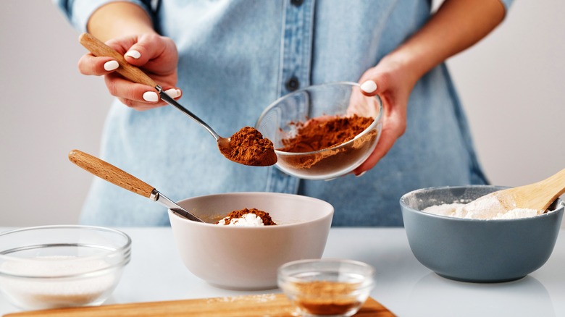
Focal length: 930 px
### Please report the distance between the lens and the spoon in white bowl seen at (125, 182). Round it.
78 cm

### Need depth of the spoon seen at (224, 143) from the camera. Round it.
86 cm

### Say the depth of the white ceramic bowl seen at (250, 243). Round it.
74 cm

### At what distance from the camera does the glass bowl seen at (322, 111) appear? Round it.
93 cm

